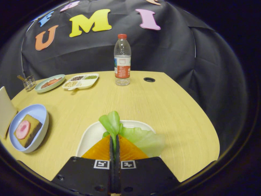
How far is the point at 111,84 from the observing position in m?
0.354

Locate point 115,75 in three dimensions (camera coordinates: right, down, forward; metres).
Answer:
(-0.056, -0.101, 0.334)

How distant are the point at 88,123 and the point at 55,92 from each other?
29.8cm

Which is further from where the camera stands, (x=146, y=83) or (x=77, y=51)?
(x=77, y=51)

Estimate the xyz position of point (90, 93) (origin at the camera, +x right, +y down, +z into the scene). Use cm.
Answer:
(-14.4, -1.8, 29.2)

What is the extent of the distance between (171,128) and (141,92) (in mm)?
178

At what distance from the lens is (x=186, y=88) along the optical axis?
2.350ft

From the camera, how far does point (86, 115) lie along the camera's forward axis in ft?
0.657

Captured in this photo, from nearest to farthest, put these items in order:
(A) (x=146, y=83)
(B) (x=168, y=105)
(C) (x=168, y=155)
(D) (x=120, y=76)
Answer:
(C) (x=168, y=155) → (B) (x=168, y=105) → (D) (x=120, y=76) → (A) (x=146, y=83)

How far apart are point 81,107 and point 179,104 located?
0.303 meters

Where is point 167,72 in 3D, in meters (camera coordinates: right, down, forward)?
(0.338, -0.260, 0.700)

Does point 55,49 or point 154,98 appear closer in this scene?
point 154,98

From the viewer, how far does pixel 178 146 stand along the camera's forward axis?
0.129m

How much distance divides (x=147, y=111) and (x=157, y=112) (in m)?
0.028

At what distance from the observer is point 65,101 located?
246 mm

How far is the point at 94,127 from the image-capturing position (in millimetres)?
161

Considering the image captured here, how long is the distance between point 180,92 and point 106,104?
282 mm

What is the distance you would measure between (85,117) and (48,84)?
412mm

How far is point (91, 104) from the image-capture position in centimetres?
24.2

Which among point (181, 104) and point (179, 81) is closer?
point (181, 104)

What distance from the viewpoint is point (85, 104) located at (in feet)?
0.788

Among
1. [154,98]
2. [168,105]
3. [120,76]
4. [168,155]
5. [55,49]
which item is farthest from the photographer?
[55,49]

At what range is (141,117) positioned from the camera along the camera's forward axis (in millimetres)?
205
